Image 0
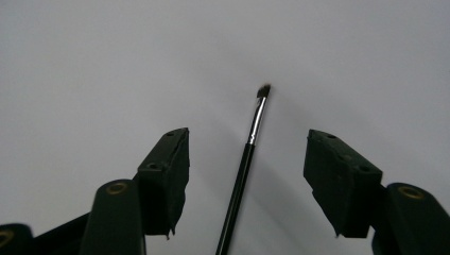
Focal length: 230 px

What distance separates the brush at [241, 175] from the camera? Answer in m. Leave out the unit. 0.169
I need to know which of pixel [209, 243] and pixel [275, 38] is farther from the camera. pixel [275, 38]
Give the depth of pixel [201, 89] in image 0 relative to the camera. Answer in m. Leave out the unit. 0.194
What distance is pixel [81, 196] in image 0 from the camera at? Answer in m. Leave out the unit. 0.168
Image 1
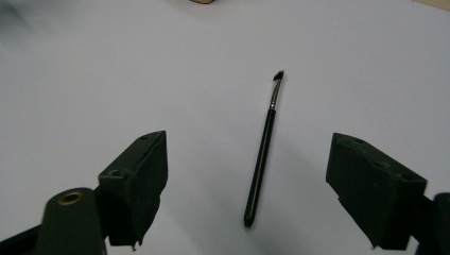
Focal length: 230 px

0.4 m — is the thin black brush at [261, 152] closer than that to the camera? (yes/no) Yes.
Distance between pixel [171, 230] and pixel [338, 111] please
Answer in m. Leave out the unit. 0.172
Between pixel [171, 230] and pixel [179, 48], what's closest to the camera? pixel [171, 230]
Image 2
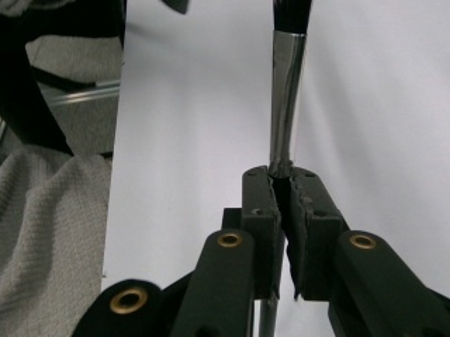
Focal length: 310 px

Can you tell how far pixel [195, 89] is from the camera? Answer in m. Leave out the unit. 0.276
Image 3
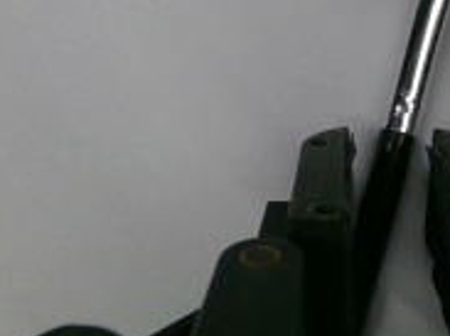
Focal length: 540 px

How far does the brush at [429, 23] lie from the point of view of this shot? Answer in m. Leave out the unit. 0.107
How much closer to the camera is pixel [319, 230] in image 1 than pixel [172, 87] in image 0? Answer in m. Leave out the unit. 0.041
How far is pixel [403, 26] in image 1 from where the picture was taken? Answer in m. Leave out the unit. 0.276
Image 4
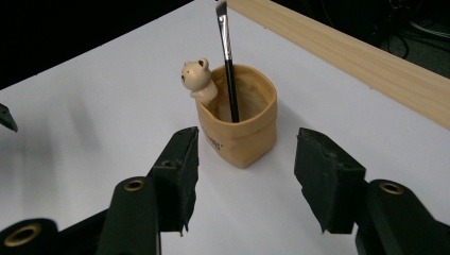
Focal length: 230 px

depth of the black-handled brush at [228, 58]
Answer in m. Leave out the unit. 0.216
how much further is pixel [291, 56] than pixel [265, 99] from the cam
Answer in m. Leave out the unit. 0.116
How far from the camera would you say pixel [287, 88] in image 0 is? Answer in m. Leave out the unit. 0.192
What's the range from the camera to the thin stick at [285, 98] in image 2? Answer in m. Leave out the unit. 0.080
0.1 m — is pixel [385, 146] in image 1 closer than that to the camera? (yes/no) No.
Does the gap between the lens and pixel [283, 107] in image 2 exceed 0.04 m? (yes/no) Yes.
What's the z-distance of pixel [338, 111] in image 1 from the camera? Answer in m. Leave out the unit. 0.210
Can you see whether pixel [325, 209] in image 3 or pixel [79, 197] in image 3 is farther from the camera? pixel [79, 197] in image 3
